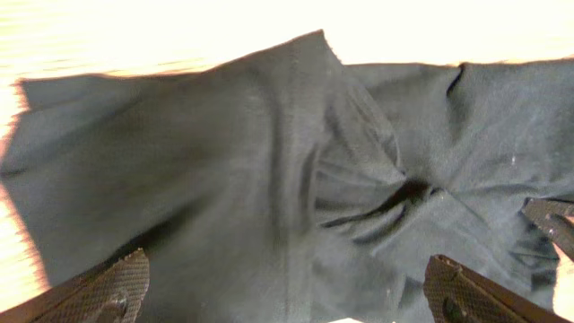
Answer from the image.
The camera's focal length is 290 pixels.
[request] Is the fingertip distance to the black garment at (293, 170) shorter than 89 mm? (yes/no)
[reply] No.
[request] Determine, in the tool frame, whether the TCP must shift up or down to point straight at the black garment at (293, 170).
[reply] Down.
